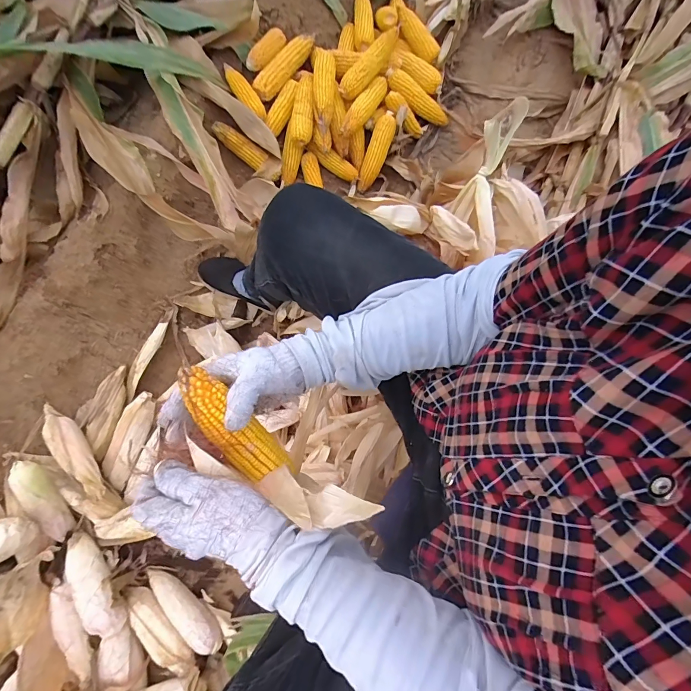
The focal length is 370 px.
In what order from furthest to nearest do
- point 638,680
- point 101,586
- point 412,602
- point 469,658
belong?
1. point 101,586
2. point 412,602
3. point 469,658
4. point 638,680

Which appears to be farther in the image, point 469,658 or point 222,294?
point 222,294

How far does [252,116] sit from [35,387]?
78.5 cm

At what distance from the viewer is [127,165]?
0.838 m

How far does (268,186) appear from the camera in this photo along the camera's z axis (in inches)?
37.77

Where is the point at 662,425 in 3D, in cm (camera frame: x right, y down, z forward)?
(17.2, 4.4, 20.1)

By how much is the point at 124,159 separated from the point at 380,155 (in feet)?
2.033

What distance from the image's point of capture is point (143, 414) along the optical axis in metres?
0.819

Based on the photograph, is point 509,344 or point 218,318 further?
point 218,318

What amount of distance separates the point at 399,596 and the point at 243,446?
20.9cm

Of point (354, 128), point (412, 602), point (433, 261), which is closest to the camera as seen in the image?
point (412, 602)

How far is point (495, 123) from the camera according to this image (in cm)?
59.9

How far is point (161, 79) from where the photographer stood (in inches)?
33.10

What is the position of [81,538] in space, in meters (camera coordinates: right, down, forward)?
(-0.533, 0.391, 0.748)

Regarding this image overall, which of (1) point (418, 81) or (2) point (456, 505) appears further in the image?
(1) point (418, 81)

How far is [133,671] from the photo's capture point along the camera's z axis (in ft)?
2.334

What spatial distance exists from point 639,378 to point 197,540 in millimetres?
345

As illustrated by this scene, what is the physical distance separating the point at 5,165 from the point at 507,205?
1079 millimetres

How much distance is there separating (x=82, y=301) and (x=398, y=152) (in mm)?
876

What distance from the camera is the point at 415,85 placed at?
101.0cm

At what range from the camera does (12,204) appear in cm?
77.8

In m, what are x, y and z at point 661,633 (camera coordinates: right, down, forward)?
(0.148, 0.135, 0.174)

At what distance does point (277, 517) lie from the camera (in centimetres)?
34.2
